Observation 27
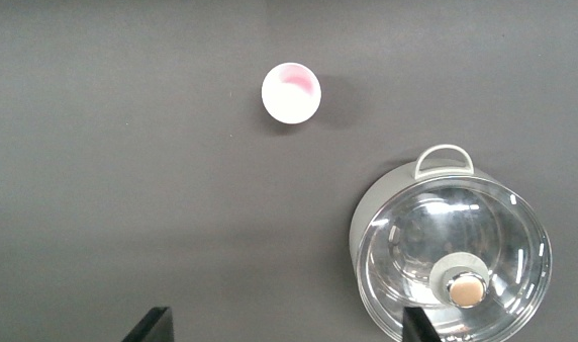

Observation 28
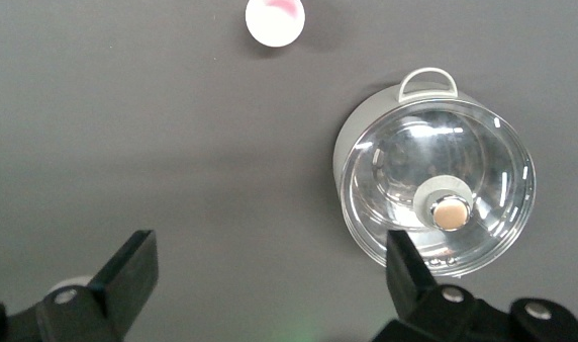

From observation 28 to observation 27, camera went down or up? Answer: up
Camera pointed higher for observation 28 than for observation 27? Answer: no
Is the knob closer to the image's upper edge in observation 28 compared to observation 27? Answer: yes
